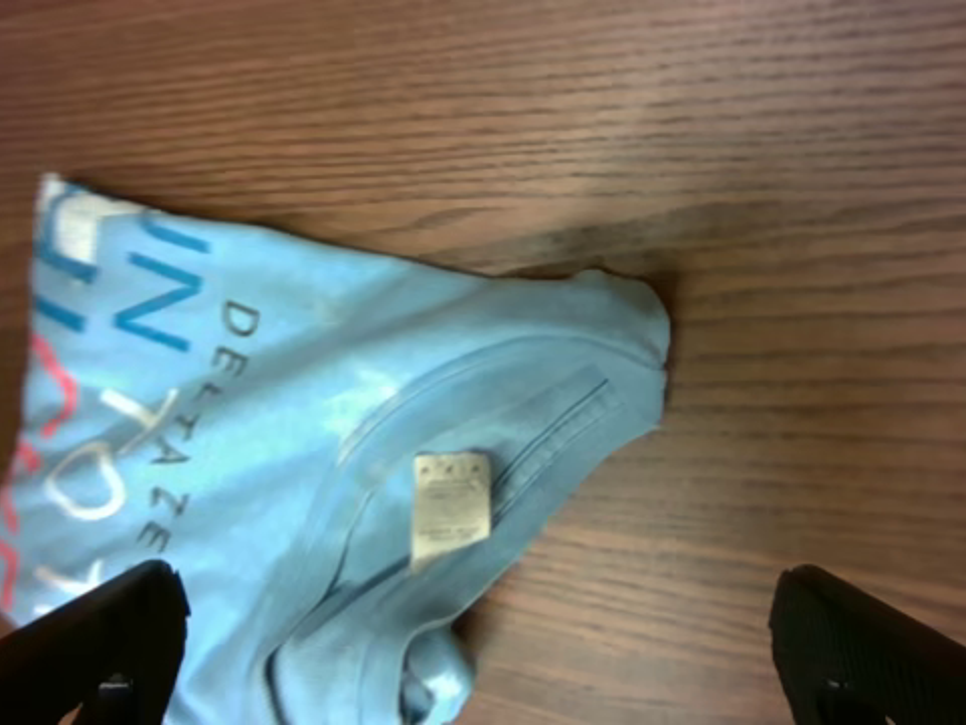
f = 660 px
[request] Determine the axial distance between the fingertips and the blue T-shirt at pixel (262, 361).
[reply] 6.1 inches
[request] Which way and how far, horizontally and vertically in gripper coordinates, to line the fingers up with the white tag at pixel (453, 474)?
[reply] Left 0.3 inches, down 2.4 inches
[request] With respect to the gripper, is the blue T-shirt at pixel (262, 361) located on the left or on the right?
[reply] Left
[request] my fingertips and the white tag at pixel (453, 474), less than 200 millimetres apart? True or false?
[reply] True
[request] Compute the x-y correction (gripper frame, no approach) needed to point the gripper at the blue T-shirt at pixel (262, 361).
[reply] Left 3.3 inches, down 1.3 inches
